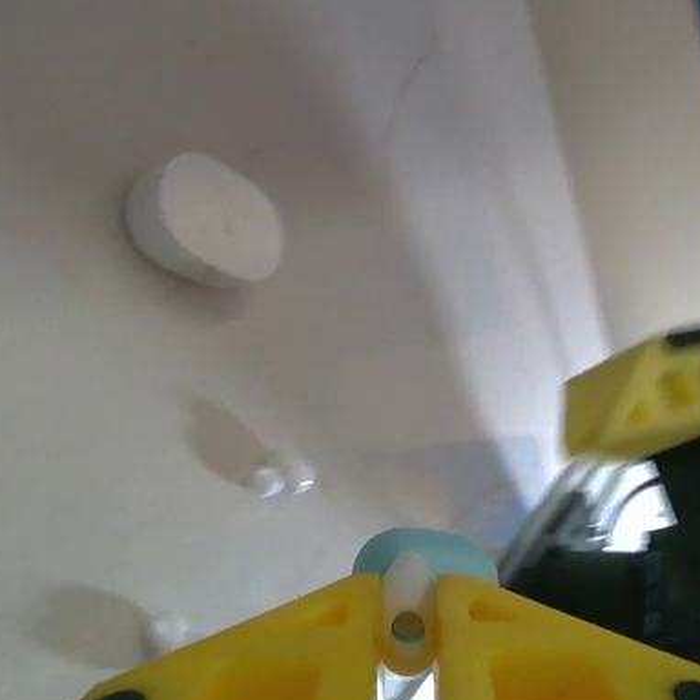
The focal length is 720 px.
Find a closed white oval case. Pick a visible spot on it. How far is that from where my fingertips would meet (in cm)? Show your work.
Where the fingertips would meet: at (408, 612), depth ~ 9.4 cm
Closed white oval case: at (205, 219), depth ~ 24.9 cm
Forward = object depth - fingertip depth = 24.9 - 9.4 = 15.5 cm
Right of the fingertips ~ -6.8 cm
Down from the fingertips ~ -7.9 cm
Total distance = sqrt(forward**2 + right**2 + down**2) = sqrt(15.5**2 + (-6.8)**2 + (-7.9)**2) = 18.7 cm
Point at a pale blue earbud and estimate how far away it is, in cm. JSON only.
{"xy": [427, 553], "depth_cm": 9.8}
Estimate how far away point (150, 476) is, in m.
0.25
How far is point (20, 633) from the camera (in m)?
0.20
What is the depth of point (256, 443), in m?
0.29
